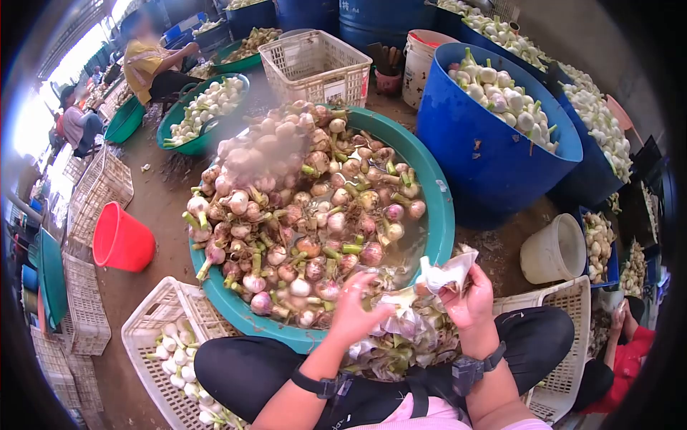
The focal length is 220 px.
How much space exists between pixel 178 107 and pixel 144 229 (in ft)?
2.365

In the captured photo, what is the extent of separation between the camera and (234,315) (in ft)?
1.464

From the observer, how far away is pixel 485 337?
241 millimetres

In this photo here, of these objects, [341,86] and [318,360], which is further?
[341,86]

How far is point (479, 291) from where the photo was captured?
0.266m

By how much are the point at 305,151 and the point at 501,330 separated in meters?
0.666

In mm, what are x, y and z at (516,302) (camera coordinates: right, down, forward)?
(529, 256, 465)

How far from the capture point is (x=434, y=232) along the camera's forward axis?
0.550m

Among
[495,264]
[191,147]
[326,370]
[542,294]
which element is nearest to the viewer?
[326,370]

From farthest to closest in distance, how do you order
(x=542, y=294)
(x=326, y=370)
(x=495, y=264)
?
(x=495, y=264)
(x=542, y=294)
(x=326, y=370)

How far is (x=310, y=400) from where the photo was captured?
0.240 meters

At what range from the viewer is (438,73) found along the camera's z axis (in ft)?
1.419

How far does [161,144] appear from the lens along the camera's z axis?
742mm

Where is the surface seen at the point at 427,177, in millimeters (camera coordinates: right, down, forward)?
(259, -121, 612)

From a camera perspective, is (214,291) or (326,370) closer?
(326,370)

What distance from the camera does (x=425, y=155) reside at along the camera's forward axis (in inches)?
24.31

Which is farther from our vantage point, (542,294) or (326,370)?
(542,294)

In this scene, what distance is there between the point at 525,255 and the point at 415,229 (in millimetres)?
548

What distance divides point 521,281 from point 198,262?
1151 millimetres

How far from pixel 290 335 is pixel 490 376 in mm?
414

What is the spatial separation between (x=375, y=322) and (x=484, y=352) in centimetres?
18.7

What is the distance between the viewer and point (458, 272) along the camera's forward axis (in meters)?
0.286

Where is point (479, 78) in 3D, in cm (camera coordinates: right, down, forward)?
(50.5, -50.4, 55.4)
